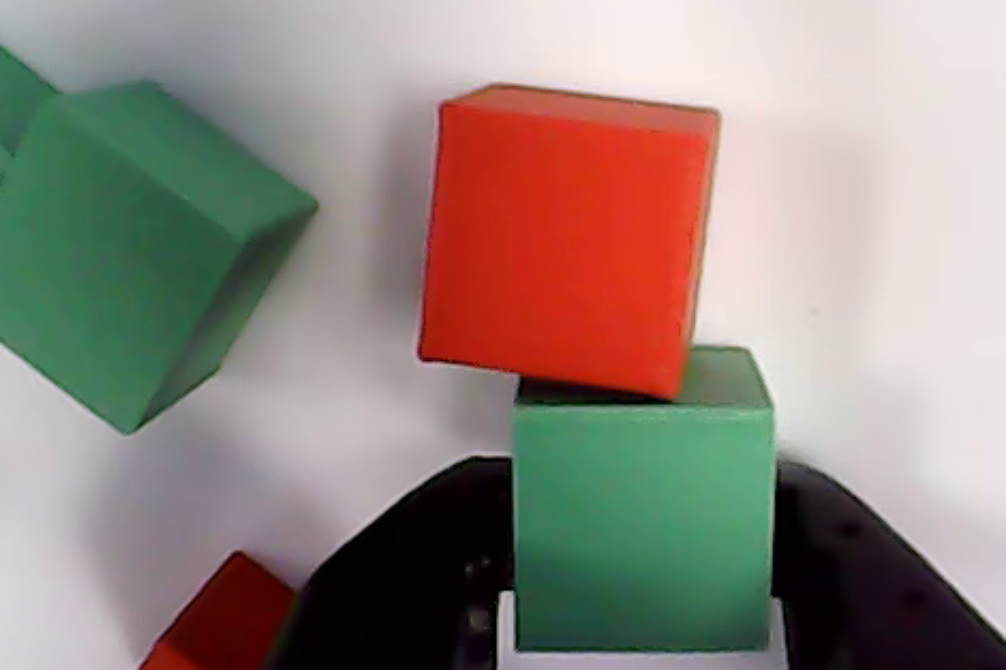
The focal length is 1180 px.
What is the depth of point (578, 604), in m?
0.088
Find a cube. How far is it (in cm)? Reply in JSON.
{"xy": [641, 495], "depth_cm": 8.7}
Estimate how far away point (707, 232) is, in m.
0.104
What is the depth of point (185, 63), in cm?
10.5
